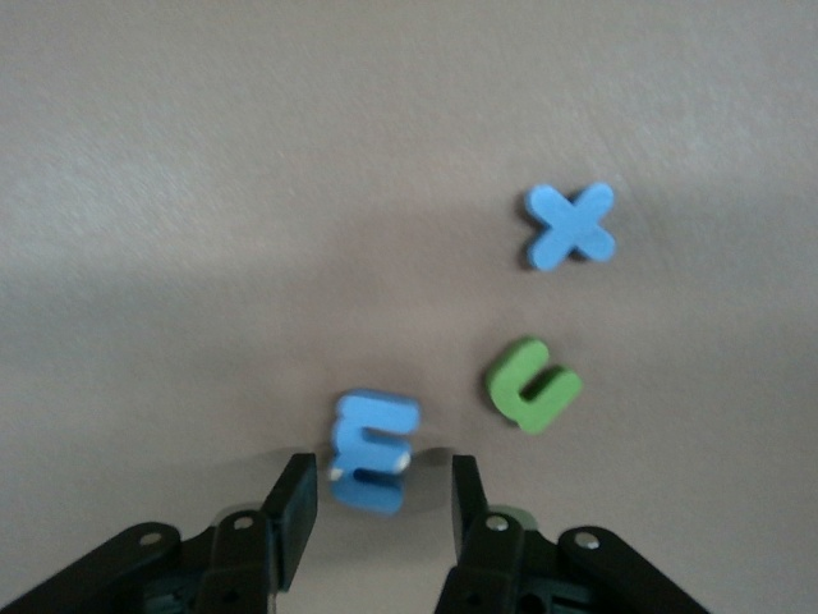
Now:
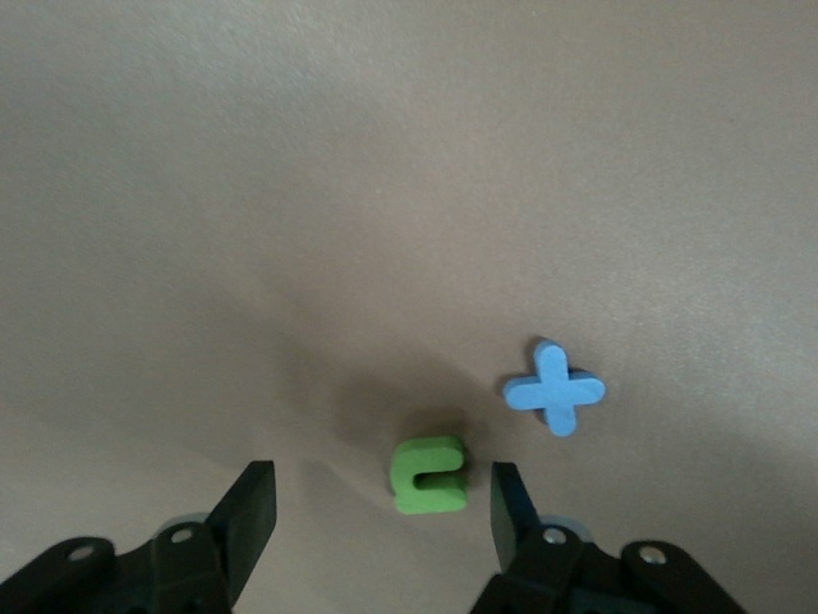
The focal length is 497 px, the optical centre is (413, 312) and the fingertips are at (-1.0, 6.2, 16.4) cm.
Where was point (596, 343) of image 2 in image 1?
[571, 159]
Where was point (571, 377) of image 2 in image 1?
[575, 202]
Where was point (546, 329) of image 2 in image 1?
[520, 183]
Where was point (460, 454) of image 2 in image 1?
[540, 343]
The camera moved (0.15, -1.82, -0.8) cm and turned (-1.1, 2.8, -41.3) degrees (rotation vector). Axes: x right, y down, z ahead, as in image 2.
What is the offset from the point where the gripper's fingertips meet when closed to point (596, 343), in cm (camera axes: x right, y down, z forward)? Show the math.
Same point in image 1: (571, 159)
Lens distortion: small
Without the rotation = (571, 159) rotated by (1.1, -2.8, 41.3) degrees = (611, 285)
Parallax in y = 285 - 343 = -58 px
Pixels from centre = 285 - 312 = -27 px
Depth = (focal length * move down - pixels from centre * move ahead) / parallax = (497 * (-1.82) - (-27) * (-0.8)) / (-58) = (-904.54 - 21.6) / (-58) = -926.14 / (-58) = 16.0 cm
Right of the camera = (x - centre x) * depth / focal length = (596 - 413) * 16.0 / 497 = 5.9 cm
Down from the camera = (y - centre y) * depth / focal length = (343 - 312) * 16.0 / 497 = 1.0 cm
From the fingertips = (right, down, depth) - fingertips = (5.9, 1.0, 16.0) - (-1.0, 6.2, 16.4) = (6.9, -5.2, -0.4) cm
Between the fingers? no
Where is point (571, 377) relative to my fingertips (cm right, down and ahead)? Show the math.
Same point in image 1: (575, 202)
Lens distortion: small
Without the rotation = (575, 202) rotated by (1.1, -2.8, 41.3) degrees = (586, 319)
Parallax in y = 319 - 377 = -58 px
Pixels from centre = 319 - 312 = 7 px
Depth = (focal length * move down - pixels from centre * move ahead) / parallax = (497 * (-1.82) - 7 * (-0.8)) / (-58) = (-904.54 - (-5.6)) / (-58) = -898.94 / (-58) = 15.5 cm
Right of the camera = (x - centre x) * depth / focal length = (571 - 413) * 15.5 / 497 = 4.9 cm
Down from the camera = (y - centre y) * depth / focal length = (377 - 312) * 15.5 / 497 = 2.0 cm
From the fingertips = (right, down, depth) - fingertips = (4.9, 2.0, 15.5) - (-1.0, 6.2, 16.4) = (5.9, -4.2, -0.9) cm
Between the fingers? no
